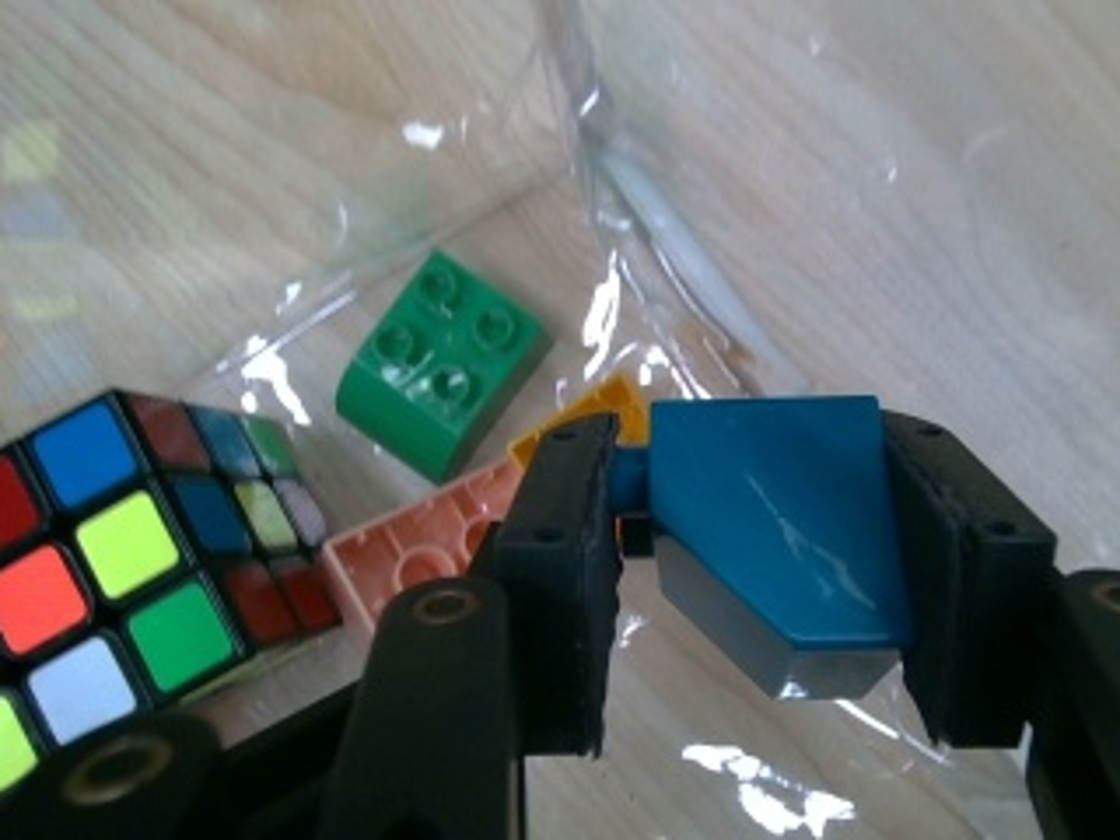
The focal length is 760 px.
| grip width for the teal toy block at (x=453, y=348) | 33 mm |
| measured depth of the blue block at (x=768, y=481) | 96 mm |
